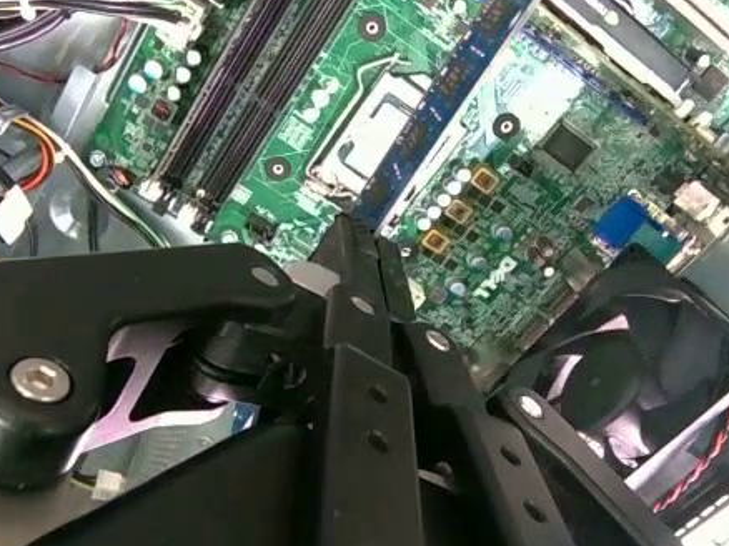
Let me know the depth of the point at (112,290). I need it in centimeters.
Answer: 9.3 centimeters.
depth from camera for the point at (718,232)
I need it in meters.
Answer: 0.299 meters.
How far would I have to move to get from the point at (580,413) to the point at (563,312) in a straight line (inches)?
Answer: 2.2 inches.
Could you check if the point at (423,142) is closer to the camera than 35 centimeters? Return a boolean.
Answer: True
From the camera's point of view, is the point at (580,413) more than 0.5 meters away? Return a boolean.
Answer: False
